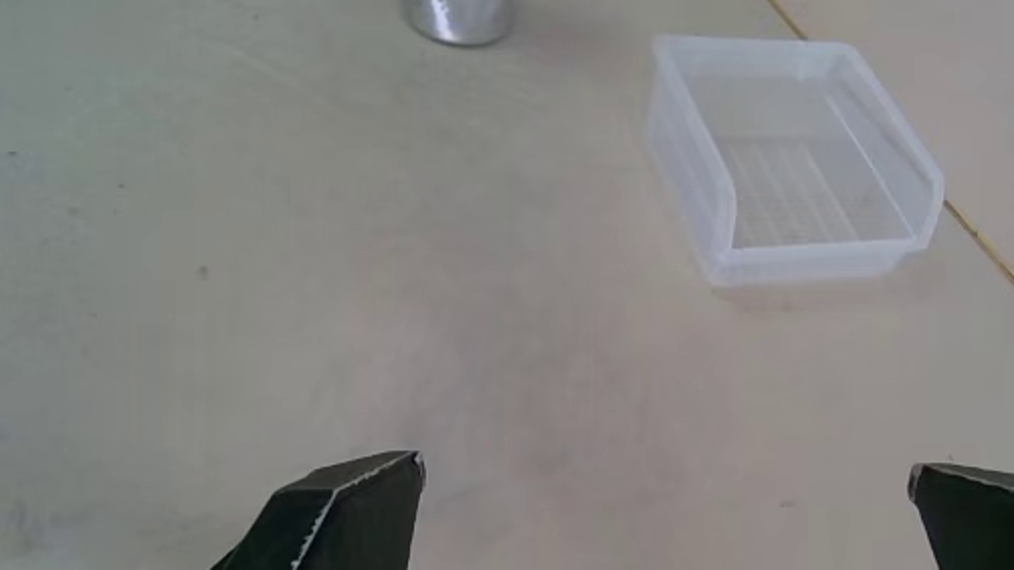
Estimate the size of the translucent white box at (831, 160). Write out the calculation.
Real span ≈ 11.0 cm
Opposite edges: (657, 160), (932, 160)
Span in pixels = 932 - 657 = 275 px
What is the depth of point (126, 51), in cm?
30.9
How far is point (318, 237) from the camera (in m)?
0.281
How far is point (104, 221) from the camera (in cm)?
26.4
